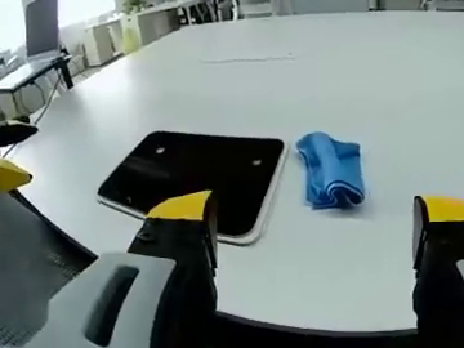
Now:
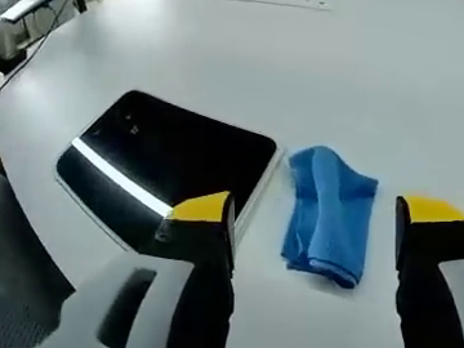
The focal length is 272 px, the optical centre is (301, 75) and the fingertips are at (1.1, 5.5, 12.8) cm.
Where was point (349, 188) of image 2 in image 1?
[341, 152]
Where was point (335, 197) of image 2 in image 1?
[334, 158]
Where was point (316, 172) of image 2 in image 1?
[316, 144]
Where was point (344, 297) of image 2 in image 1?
[356, 217]
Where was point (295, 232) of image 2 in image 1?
[312, 184]
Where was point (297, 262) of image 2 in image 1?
[318, 202]
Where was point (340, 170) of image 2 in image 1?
[333, 143]
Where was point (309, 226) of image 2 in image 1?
[321, 178]
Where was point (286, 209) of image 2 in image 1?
[301, 177]
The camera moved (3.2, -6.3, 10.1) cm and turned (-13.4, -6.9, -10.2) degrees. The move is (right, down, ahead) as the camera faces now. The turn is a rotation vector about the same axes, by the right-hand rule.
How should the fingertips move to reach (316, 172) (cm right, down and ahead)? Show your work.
In image 1: (316, 144)
Lens distortion: small
Without the rotation = (316, 144) rotated by (13.4, 6.9, 10.2) degrees = (342, 84)
Shift in y = 84 - 172 = -88 px
Pixels from centre = 84 - 75 = 9 px
Depth = (focal length · move down - pixels from centre · move ahead) / shift = (272 · (-6.3) - 9 · 10.1) / (-88) = (-1713.6 - 90.9) / (-88) = -1804.5 / (-88) = 20.5 cm
Right of the camera ≈ 1.1 cm
Down from the camera ≈ 7.6 cm
Offset = (right, down, depth) - fingertips = (1.1, 7.6, 20.5) - (1.1, 5.5, 12.8) = (0.0, 2.1, 7.7) cm
Would the fingertips close on that exact spot? no
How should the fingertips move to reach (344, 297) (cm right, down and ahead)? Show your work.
In image 1: (356, 217)
Lens distortion: too large to triangulate
Depth by eye ≈ 13.6 cm
Right of the camera ≈ 2.9 cm
Down from the camera ≈ 14.9 cm
Offset = (right, down, depth) - fingertips = (2.9, 14.9, 13.6) - (1.1, 5.5, 12.8) = (1.8, 9.4, 0.8) cm
Would the fingertips close on that exact spot? no
